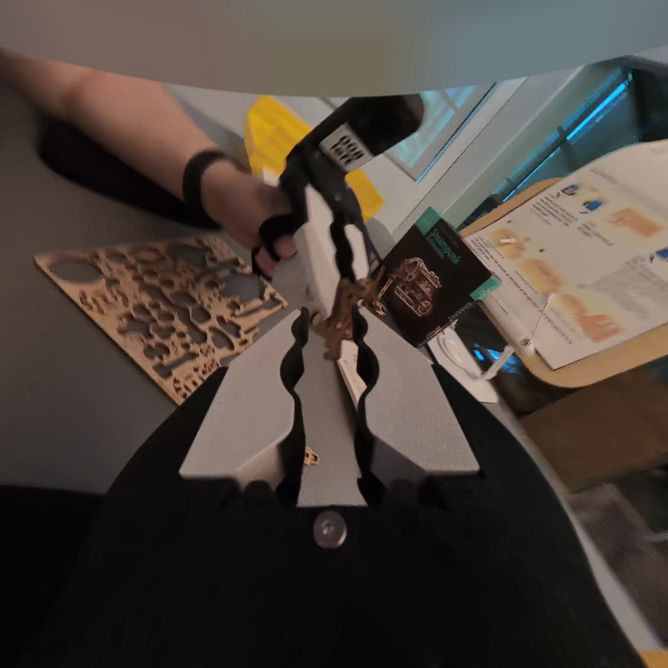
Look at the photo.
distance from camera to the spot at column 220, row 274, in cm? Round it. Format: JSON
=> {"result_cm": 32}
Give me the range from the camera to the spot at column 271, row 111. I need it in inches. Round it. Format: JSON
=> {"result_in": 24}
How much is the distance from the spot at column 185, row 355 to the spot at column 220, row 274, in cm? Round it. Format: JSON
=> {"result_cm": 12}
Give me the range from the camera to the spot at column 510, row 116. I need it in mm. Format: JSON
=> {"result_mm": 2818}
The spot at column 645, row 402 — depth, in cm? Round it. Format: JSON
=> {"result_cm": 191}
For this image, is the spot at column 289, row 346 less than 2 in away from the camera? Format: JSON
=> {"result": false}
